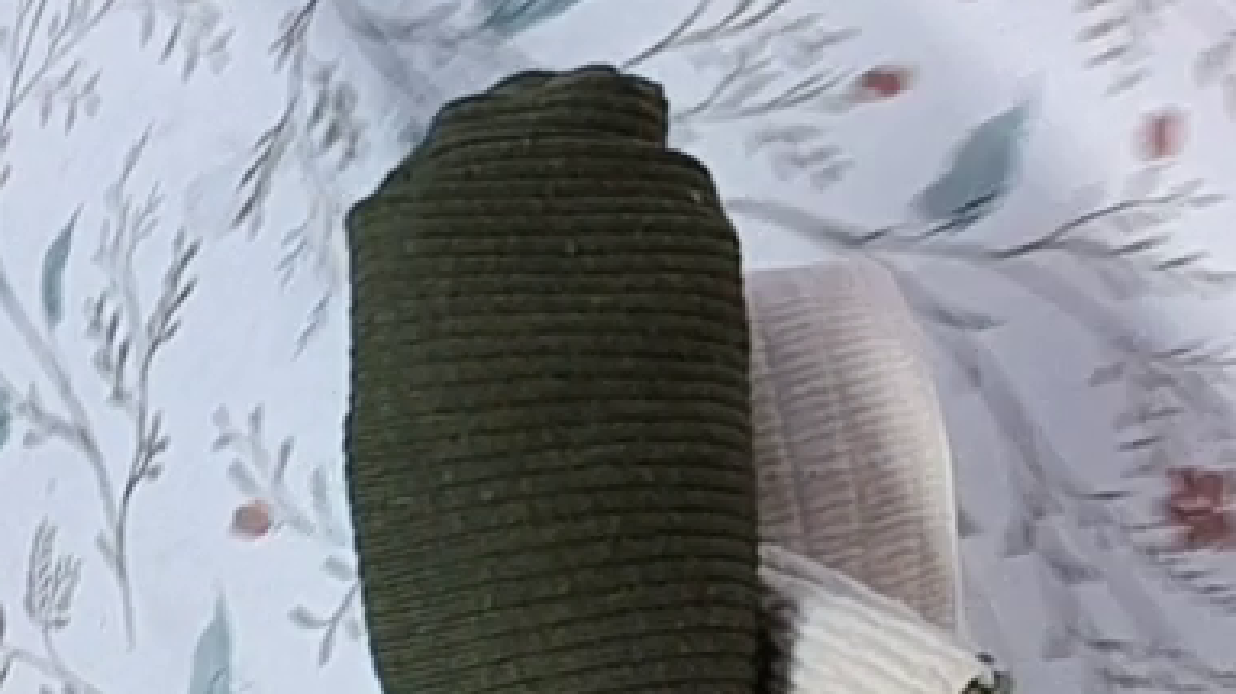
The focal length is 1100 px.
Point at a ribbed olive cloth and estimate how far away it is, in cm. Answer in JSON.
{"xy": [550, 430], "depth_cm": 9.6}
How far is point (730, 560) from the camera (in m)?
0.092
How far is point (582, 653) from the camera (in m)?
0.088
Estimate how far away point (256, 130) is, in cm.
22.8
